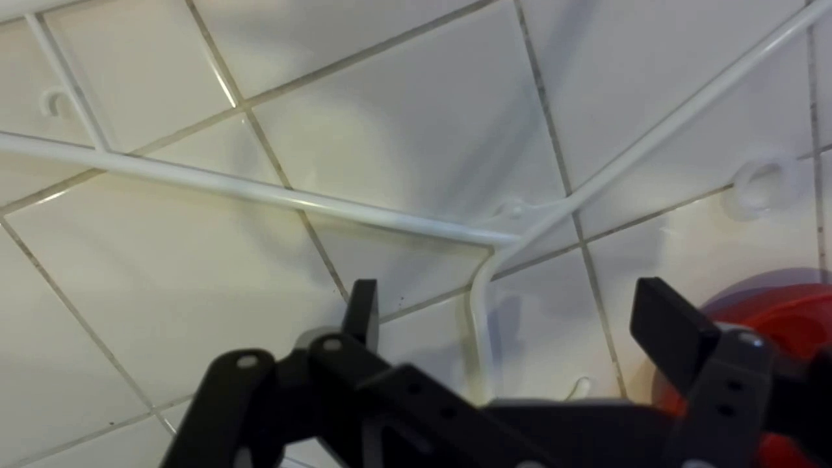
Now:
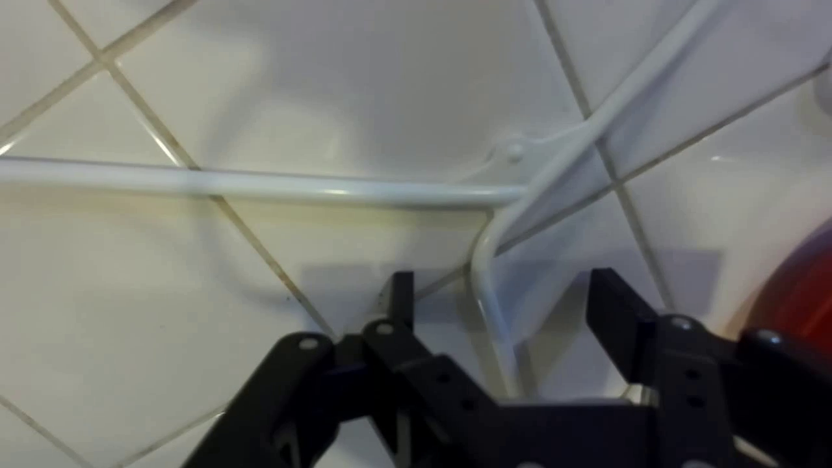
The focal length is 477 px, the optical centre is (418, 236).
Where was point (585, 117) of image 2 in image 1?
[567, 195]
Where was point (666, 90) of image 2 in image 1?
[624, 185]
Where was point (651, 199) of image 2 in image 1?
[605, 257]
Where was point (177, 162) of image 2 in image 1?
[277, 182]
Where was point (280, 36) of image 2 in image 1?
[370, 109]
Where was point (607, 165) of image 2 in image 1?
[577, 229]
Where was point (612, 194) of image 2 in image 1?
[578, 249]
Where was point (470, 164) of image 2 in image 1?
[483, 215]
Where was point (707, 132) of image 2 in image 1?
[648, 217]
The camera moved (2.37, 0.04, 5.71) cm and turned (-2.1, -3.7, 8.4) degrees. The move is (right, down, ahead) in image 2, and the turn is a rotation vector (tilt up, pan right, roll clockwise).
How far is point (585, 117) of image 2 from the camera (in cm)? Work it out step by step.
In image 1: (567, 195)
Lens distortion: small
Corrected for the turn = (567, 195) rotated by (2.1, 3.7, -8.4) degrees = (593, 152)
Parallax in y = 152 − 117 = 35 px
Pixels from centre = 152 − 236 = -84 px
Depth = (focal length × move down − pixels from centre × move ahead) / parallax = (477 × 0.04 − (-84) × 5.71) / 35 = (19.08 − (-479.64)) / 35 = 498.72 / 35 = 14.2 cm
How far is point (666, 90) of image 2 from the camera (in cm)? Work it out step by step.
In image 1: (624, 185)
Lens distortion: small
Corrected for the turn = (624, 185) rotated by (2.1, 3.7, -8.4) degrees = (651, 132)
Parallax in y = 132 − 90 = 42 px
Pixels from centre = 132 − 236 = -104 px
Depth = (focal length × move down − pixels from centre × move ahead) / parallax = (477 × 0.04 − (-104) × 5.71) / 42 = (19.08 − (-593.84)) / 42 = 612.92 / 42 = 14.6 cm
